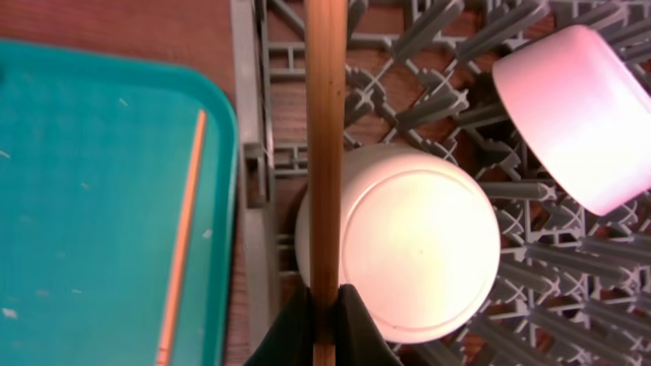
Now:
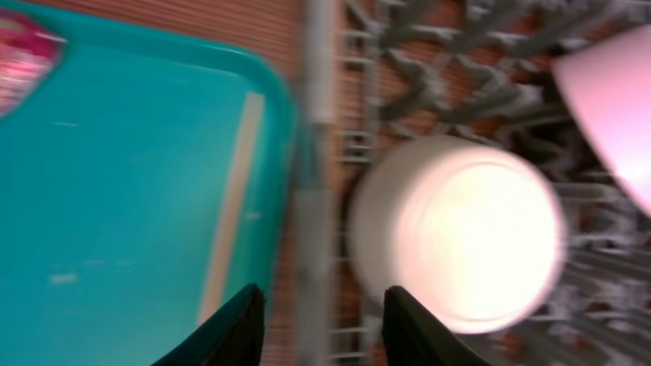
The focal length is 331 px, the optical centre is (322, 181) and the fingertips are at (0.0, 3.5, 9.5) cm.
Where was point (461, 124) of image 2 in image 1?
[412, 129]
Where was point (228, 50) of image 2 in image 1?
[168, 71]
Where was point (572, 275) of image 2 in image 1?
[520, 273]
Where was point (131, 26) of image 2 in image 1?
[68, 52]
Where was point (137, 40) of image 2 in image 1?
[76, 65]
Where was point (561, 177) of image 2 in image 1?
[513, 176]
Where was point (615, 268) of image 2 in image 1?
[564, 262]
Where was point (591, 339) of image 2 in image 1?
[551, 331]
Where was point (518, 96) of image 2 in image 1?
[454, 100]
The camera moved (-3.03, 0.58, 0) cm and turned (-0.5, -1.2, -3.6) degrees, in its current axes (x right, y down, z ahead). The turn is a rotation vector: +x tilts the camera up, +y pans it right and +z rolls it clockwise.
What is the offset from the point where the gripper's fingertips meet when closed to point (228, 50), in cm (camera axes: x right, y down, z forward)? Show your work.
Match in image 1: (168, 71)
Lens distortion: small
Without the rotation = (168, 71) rotated by (0.5, 1.2, 3.6) degrees = (183, 60)
Shift in x = 183 - 228 = -45 px
Pixels from centre = 183 - 322 = -139 px
Depth = (focal length × move right - pixels from centre × move ahead) / shift = (331 × (-3.03) - (-139) × 0) / (-45) = (-1002.93 - 0) / (-45) = -1002.93 / (-45) = 22.3 cm
Right of the camera = (x - centre x) × depth / focal length = (228 - 322) × 22.3 / 331 = -6.3 cm
Down from the camera = (y - centre y) × depth / focal length = (50 - 181) × 22.3 / 331 = -8.8 cm
Offset = (right, down, depth) - fingertips = (-6.3, -8.8, 22.3) - (0.0, 3.5, 9.5) = (-6.3, -12.3, 12.8) cm
Is that point where the fingertips would close? no
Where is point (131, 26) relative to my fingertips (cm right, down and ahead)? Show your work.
Match in image 1: (68, 52)
Lens distortion: small
Without the rotation = (68, 52) rotated by (0.5, 1.2, 3.6) degrees = (86, 35)
Shift in x = 86 - 131 = -45 px
Pixels from centre = 86 - 322 = -236 px
Depth = (focal length × move right - pixels from centre × move ahead) / shift = (331 × (-3.03) - (-236) × 0) / (-45) = (-1002.93 - 0) / (-45) = -1002.93 / (-45) = 22.3 cm
Right of the camera ≈ -13.1 cm
Down from the camera ≈ -10.5 cm
Offset = (right, down, depth) - fingertips = (-13.1, -10.5, 22.3) - (0.0, 3.5, 9.5) = (-13.1, -14.0, 12.8) cm
Is that point where the fingertips would close? no
